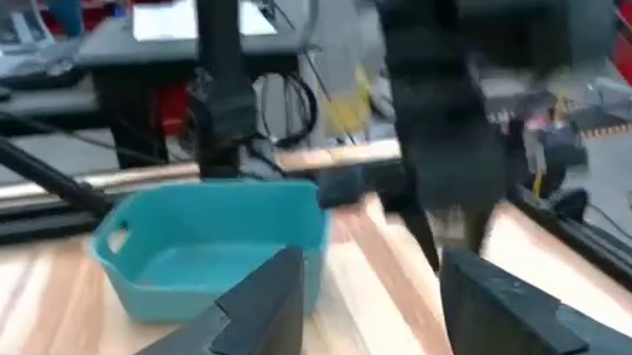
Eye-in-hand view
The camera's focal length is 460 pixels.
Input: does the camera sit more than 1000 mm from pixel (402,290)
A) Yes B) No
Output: B
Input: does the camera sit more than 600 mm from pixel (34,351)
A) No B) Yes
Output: A
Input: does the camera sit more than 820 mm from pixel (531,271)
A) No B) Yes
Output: A
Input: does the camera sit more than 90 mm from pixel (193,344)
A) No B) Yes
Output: A
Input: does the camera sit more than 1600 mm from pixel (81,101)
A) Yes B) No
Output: B
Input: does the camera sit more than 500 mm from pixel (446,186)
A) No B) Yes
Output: A
